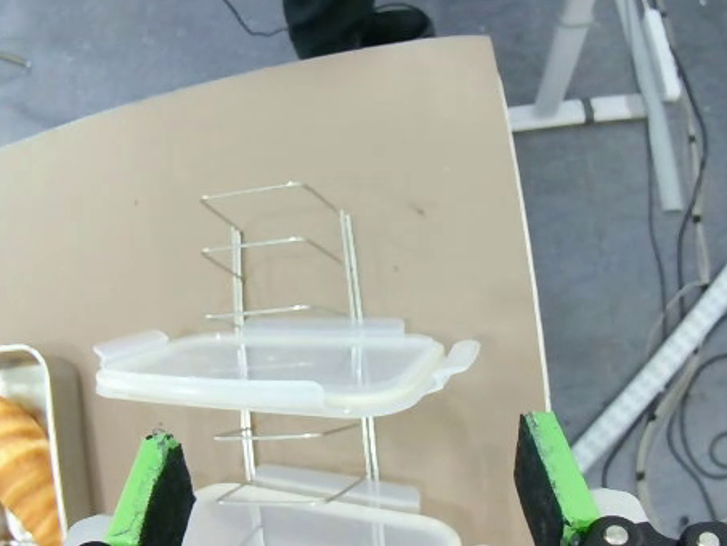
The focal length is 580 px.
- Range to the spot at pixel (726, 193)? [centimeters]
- Roughly 112.3cm.
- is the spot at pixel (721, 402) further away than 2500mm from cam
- No.
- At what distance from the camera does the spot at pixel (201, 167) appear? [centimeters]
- Roughly 47.9cm.
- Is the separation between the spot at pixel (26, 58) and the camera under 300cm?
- Yes.
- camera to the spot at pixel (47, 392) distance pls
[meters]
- Roughly 0.420m.
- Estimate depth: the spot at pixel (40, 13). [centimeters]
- Roughly 150.0cm.
